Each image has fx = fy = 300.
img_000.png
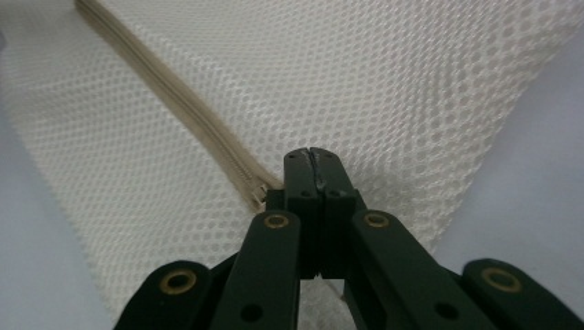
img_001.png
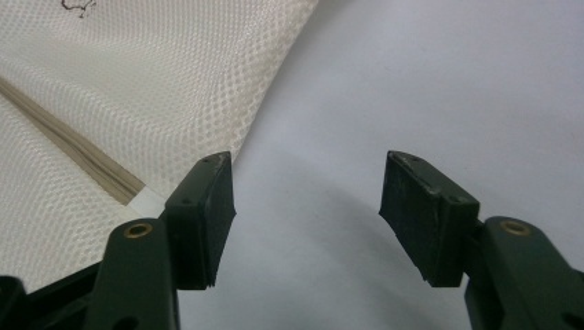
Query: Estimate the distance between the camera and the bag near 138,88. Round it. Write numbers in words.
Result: Nineteen centimetres
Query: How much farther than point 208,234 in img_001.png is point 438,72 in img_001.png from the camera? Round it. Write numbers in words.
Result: Nine centimetres
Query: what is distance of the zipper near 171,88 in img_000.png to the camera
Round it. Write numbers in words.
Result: Fifteen centimetres
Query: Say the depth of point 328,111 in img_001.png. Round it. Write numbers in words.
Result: Sixteen centimetres
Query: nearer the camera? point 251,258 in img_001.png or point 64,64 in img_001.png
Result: Point 251,258 in img_001.png
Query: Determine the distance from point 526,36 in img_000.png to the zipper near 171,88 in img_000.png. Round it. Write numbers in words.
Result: Fourteen centimetres
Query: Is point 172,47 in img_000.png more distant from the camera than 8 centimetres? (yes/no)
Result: Yes
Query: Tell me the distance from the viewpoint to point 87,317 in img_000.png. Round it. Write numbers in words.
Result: Thirteen centimetres
